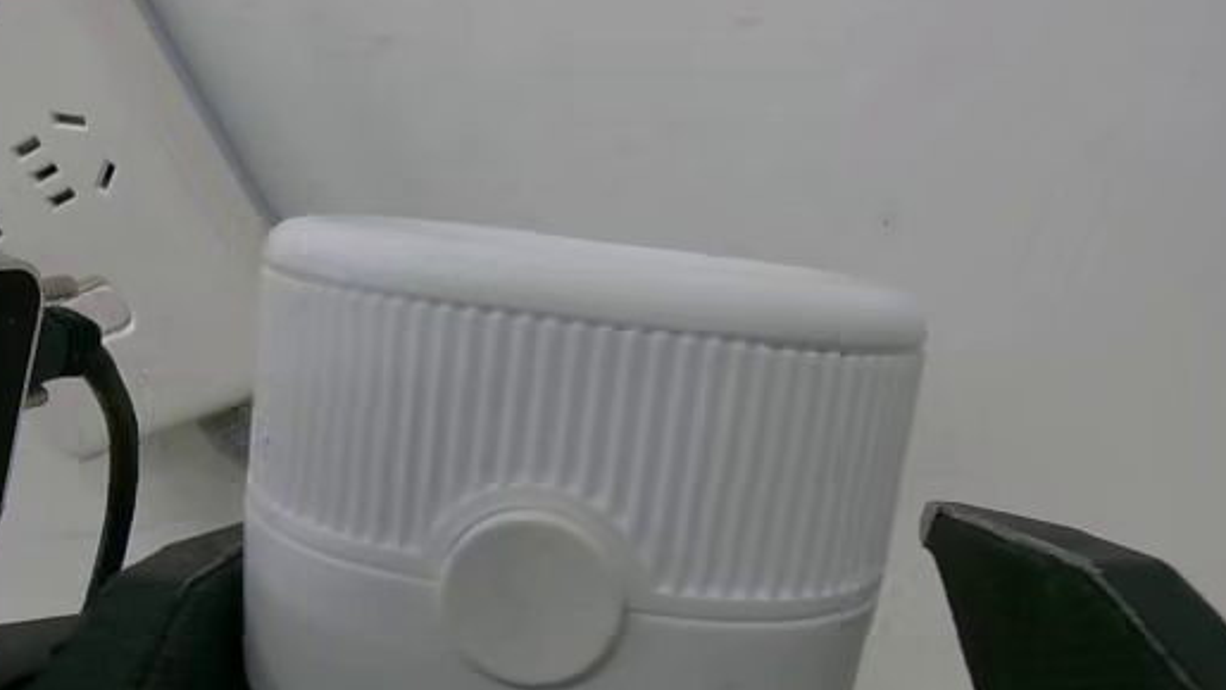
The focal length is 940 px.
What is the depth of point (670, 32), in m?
0.214
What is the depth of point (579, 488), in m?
0.067
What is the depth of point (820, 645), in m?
0.073
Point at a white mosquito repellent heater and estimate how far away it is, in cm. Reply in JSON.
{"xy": [570, 505], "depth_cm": 6.7}
